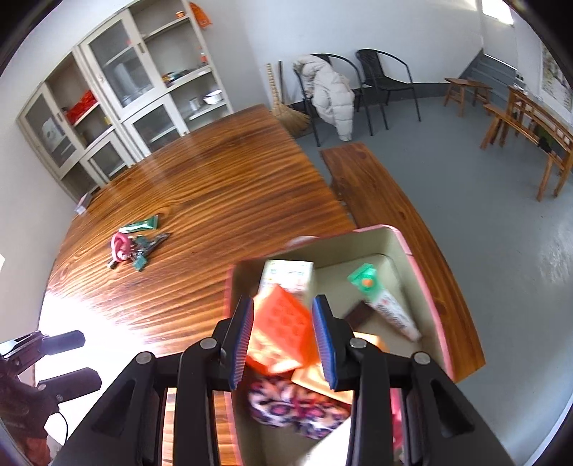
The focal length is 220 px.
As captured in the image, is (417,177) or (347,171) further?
(417,177)

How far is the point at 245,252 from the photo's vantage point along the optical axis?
0.302 metres

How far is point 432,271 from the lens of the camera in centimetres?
50.0

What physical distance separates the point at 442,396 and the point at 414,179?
158.2cm

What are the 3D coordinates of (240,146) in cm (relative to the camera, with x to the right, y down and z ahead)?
(-9.9, -23.9, 49.1)

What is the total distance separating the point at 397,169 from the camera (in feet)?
4.441

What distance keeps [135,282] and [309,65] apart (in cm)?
181.6

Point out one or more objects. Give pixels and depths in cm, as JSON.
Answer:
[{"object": "green-and-white tube", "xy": [383, 305], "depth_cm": 19.4}, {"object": "pink-rimmed container", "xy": [391, 275], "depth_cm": 22.8}, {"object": "wooden bench", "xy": [390, 215], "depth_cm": 63.5}]

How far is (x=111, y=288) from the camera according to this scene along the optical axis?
1.090 ft

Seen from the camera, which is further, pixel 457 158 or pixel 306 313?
pixel 457 158

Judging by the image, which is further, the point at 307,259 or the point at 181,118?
the point at 181,118

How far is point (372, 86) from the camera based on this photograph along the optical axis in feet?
4.914

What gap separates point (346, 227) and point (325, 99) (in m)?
1.545

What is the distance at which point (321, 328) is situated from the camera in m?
0.089

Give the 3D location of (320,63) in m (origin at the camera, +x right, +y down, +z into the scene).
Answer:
(0.297, -1.397, 1.248)

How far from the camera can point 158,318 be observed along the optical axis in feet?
0.891

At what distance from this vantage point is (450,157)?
51.23 inches

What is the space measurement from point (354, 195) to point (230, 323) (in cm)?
71.7
